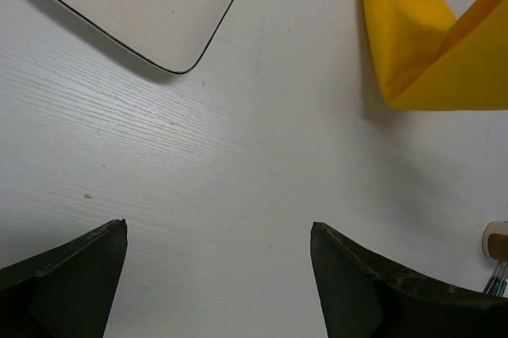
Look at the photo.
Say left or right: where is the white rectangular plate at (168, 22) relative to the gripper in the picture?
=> Left
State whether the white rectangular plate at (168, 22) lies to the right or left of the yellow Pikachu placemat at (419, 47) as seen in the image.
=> Left
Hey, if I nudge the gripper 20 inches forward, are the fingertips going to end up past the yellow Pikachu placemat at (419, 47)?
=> Yes
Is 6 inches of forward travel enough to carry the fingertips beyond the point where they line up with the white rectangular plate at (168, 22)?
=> No
